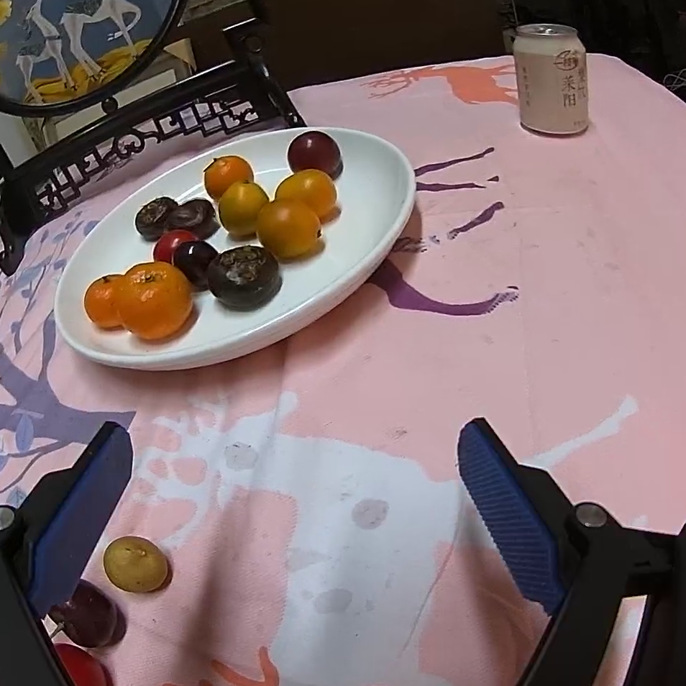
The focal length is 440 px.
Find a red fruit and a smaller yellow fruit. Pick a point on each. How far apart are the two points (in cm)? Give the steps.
Red fruit: at (162, 242), depth ~ 28.7 cm
Smaller yellow fruit: at (241, 200), depth ~ 29.0 cm
Gap across the image ~ 6.1 cm
Depth gap = 29.0 - 28.7 = 0.3 cm
Distance = sqrt(gap across the image**2 + depth gap**2) = sqrt(6.1**2 + 0.3**2) = 6.1 cm
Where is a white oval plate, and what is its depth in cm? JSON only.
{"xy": [377, 180], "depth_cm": 29.8}
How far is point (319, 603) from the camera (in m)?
0.132
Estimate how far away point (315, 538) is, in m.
0.152
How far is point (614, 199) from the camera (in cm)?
23.0
